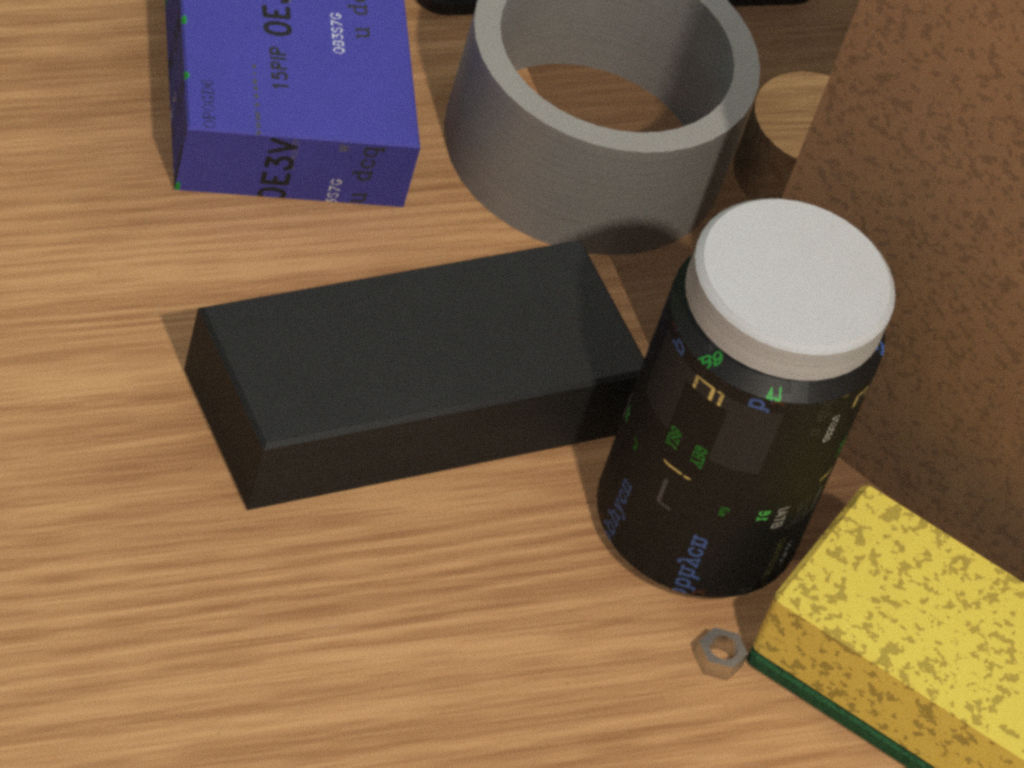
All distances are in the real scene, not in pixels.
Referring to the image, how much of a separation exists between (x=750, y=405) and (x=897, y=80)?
10.4 centimetres

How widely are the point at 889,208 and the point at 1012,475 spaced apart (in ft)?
0.296

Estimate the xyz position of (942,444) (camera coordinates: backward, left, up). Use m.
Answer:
(-1.122, -0.129, -0.018)

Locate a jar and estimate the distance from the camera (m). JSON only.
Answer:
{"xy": [745, 397], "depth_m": 1.035}

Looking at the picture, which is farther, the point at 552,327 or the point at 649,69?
the point at 649,69

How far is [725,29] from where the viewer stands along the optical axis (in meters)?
1.198

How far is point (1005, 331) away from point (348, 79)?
0.230m

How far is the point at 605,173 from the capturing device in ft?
3.807

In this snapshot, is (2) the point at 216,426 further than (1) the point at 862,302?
Yes

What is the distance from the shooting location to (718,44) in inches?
47.34

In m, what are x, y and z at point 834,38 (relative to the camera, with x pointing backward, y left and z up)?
(-1.278, -0.110, 0.118)

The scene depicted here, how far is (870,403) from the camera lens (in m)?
1.134

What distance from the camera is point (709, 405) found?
1.043m

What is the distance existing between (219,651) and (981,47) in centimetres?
27.2

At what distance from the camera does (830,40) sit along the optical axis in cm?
127.7

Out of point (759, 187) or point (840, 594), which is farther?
point (759, 187)

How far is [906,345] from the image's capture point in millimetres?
1111

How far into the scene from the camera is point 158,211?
1.161m
